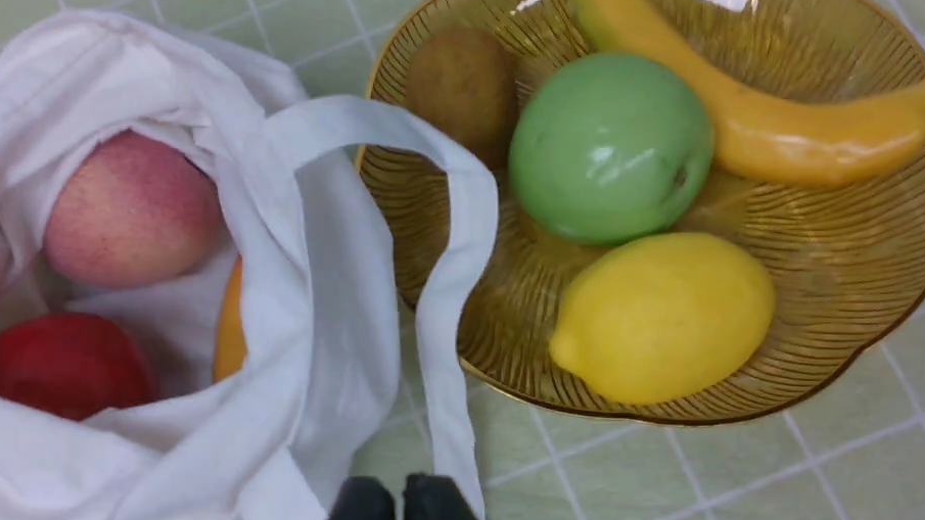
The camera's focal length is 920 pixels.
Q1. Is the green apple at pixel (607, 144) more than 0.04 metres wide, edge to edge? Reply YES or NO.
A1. YES

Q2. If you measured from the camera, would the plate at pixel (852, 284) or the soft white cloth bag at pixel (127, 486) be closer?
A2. The soft white cloth bag

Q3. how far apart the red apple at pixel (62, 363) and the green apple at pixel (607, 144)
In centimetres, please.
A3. 22.2 centimetres

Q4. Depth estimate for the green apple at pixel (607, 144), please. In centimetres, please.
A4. 35.5 centimetres

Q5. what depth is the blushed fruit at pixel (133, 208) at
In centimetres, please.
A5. 37.4 centimetres

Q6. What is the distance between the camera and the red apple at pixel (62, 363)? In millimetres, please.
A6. 346 millimetres

